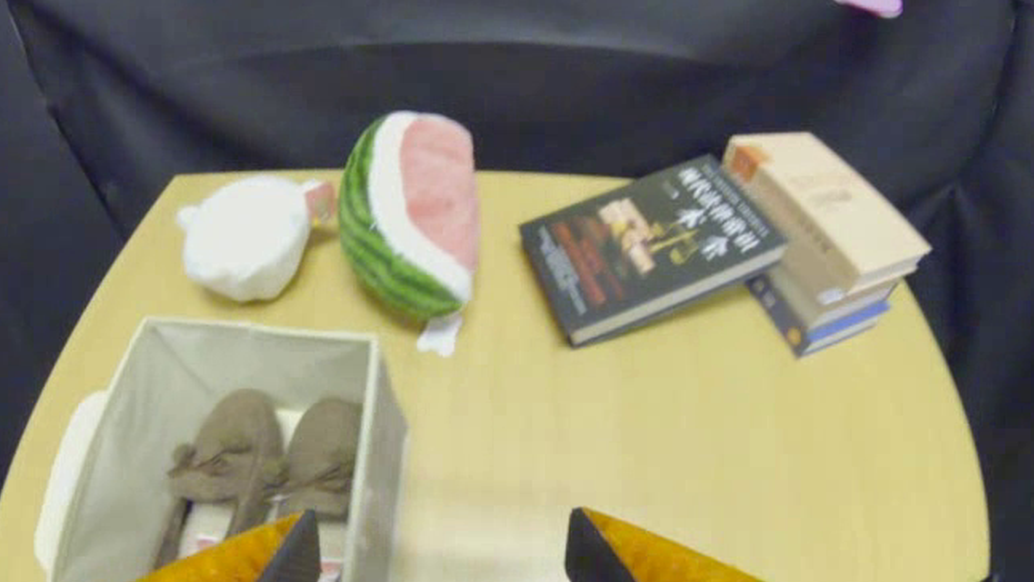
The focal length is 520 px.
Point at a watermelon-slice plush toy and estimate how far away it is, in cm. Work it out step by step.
Position in the image: (411, 178)
Opposite edges: (339, 233), (478, 233)
Apparent span = 478 − 339 = 139 px
Real span ≈ 13.8 cm
Depth = focal length × real span ÷ apparent span = 520 × 13.8 ÷ 139 = 51.6 cm
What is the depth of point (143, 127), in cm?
78.7
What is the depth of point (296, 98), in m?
0.748
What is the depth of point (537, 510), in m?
0.394
